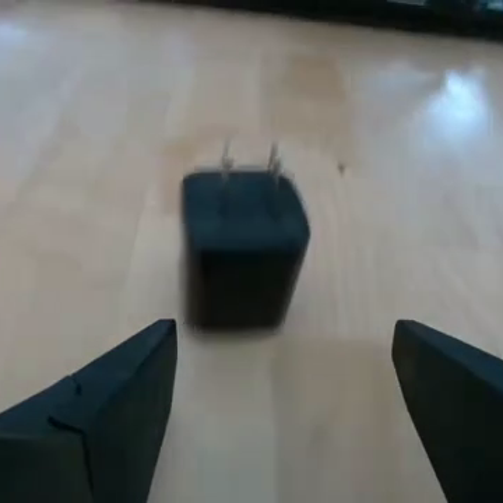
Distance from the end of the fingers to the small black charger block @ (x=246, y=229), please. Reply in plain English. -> Right now, the small black charger block @ (x=246, y=229) is 2.7 centimetres from the gripper tips.
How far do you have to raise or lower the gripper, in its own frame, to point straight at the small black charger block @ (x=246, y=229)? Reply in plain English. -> The up/down move of the end effector in its own frame that lines it up with the small black charger block @ (x=246, y=229) is 2.4 centimetres up.
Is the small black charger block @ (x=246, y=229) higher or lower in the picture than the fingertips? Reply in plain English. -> In the picture, the small black charger block @ (x=246, y=229) appears higher than the fingertips.
